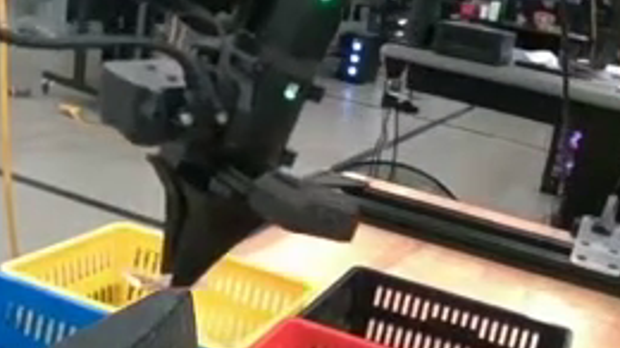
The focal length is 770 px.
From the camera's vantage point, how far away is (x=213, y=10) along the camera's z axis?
0.403m

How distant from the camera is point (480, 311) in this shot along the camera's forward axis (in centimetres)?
50.6

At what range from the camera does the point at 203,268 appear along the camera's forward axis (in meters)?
0.456

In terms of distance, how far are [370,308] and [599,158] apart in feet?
2.167

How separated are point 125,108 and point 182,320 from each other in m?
0.307

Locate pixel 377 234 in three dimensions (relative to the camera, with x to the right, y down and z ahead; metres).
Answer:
(0.071, 0.062, 0.781)

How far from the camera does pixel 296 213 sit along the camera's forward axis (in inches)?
15.04

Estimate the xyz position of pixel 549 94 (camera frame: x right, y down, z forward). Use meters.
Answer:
(0.359, -0.119, 1.124)

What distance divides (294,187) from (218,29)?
9.7cm

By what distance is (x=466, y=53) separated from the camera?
1.208 meters

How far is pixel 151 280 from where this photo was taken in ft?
1.733

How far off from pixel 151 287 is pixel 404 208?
37.8 centimetres

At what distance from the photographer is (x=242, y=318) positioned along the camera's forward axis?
507 millimetres

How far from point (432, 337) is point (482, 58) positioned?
0.769m

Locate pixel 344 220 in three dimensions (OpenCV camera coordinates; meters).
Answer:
(0.019, 0.024, 0.398)

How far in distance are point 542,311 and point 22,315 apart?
41.9cm

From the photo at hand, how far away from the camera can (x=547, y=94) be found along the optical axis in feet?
3.697

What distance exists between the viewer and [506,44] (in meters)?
1.221
